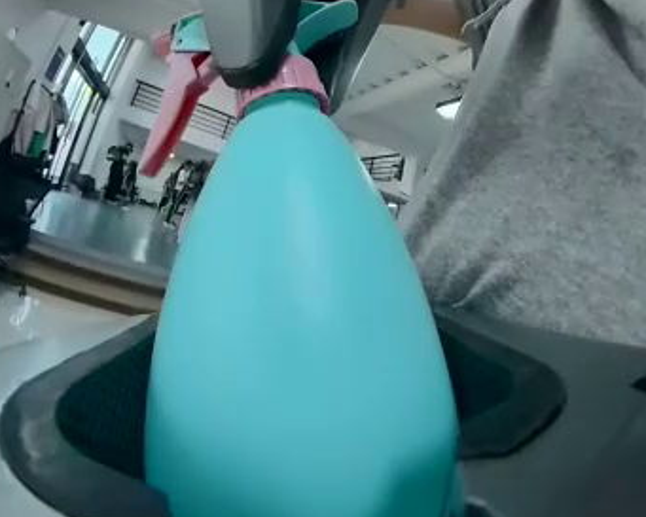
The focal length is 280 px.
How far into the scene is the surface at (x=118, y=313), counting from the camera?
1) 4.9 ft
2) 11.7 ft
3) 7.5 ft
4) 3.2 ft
3
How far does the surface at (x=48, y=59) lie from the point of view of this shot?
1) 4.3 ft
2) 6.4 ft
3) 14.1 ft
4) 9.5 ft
2
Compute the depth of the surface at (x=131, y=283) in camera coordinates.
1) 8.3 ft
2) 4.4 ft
1
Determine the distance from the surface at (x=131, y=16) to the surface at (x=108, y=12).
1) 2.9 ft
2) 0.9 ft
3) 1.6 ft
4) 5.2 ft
2
